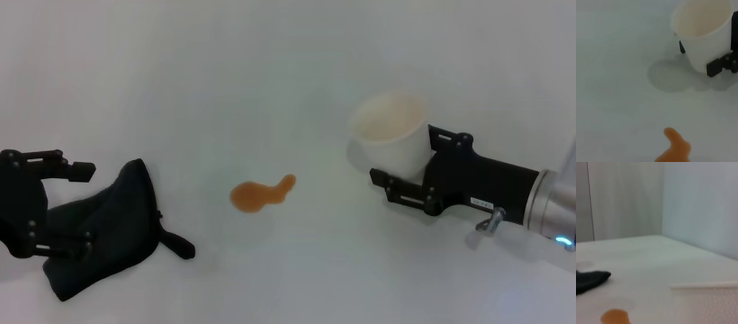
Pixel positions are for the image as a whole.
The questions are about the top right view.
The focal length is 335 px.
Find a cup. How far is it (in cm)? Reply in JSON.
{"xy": [704, 31], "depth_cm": 42.2}
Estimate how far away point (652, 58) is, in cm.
49.4
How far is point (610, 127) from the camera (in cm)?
38.2
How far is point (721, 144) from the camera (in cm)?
36.8
